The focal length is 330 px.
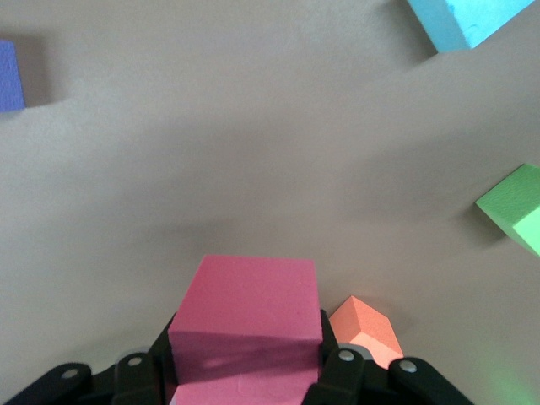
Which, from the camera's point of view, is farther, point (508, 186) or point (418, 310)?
point (418, 310)

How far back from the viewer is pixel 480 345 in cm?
41.0

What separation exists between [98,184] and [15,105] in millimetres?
99

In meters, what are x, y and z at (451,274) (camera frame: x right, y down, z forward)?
(0.205, 0.081, 0.370)

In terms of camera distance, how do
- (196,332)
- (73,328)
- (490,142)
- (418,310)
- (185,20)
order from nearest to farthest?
1. (196,332)
2. (185,20)
3. (490,142)
4. (418,310)
5. (73,328)

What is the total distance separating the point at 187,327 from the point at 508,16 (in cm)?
27.9

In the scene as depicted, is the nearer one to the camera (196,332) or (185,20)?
(196,332)

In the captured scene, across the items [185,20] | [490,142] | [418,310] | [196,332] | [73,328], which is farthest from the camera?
[73,328]

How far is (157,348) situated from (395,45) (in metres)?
0.293

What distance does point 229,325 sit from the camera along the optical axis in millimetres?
119

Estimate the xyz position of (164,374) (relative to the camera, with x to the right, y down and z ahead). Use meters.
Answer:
(-0.040, 0.062, 0.119)

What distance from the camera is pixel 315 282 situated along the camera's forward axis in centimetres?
14.8

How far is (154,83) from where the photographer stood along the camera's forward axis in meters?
0.303

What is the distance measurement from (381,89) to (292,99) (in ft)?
0.269

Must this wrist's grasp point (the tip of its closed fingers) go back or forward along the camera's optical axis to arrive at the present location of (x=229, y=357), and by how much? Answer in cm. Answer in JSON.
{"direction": "back", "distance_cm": 4.6}

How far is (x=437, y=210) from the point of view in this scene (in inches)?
13.42

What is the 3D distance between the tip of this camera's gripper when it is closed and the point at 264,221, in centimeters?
19.3

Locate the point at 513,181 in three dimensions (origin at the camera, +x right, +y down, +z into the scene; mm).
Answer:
(235, -21, 315)

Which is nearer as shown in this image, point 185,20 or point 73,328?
point 185,20

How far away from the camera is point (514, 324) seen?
0.395 m

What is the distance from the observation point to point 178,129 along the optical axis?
1.044 feet

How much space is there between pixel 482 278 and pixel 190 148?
355 mm

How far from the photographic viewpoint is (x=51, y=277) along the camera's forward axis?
15.41 inches

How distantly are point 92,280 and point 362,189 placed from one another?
0.332m

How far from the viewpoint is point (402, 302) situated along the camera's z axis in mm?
388

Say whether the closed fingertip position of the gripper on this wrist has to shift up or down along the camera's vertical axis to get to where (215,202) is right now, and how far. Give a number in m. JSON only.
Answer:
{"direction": "up", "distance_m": 0.062}

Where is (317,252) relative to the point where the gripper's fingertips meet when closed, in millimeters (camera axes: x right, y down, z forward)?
(62, -5, 202)
